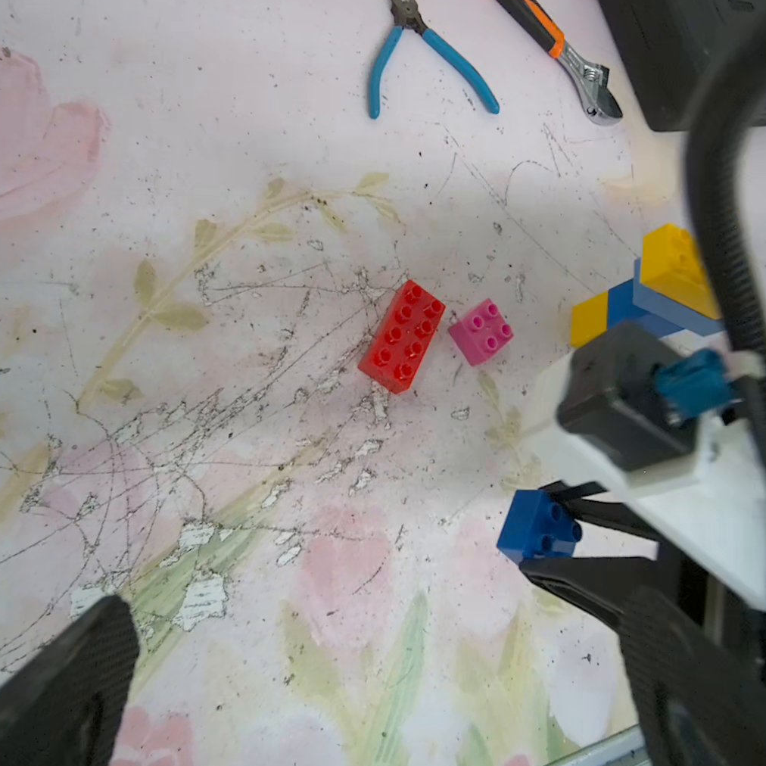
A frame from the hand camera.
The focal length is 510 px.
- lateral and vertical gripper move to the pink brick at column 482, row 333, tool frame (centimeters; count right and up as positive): [7, -7]
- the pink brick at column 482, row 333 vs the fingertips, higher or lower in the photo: higher
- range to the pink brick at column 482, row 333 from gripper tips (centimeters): 27
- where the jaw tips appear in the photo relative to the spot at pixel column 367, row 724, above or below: above
